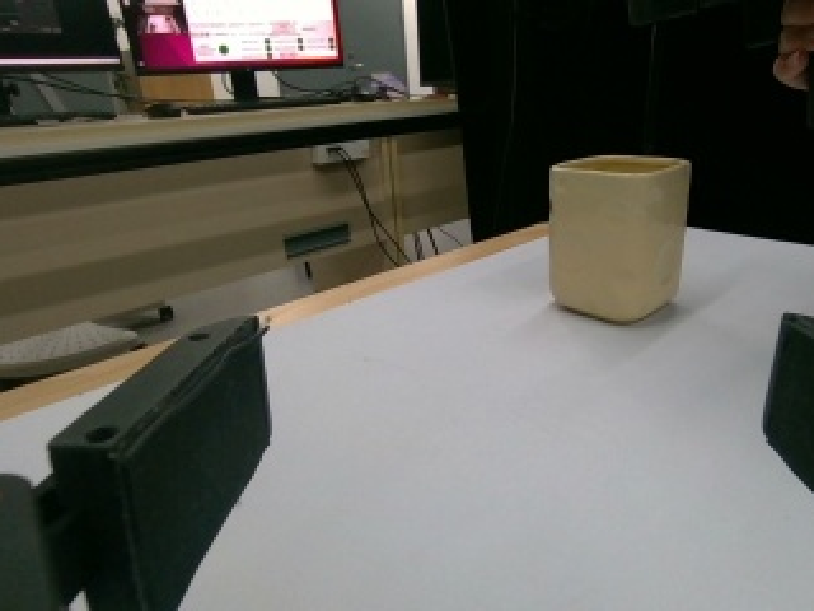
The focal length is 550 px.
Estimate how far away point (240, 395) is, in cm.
8.3
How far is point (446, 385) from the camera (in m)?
0.339
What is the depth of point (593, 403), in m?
0.311
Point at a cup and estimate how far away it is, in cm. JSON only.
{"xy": [621, 235], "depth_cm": 37.5}
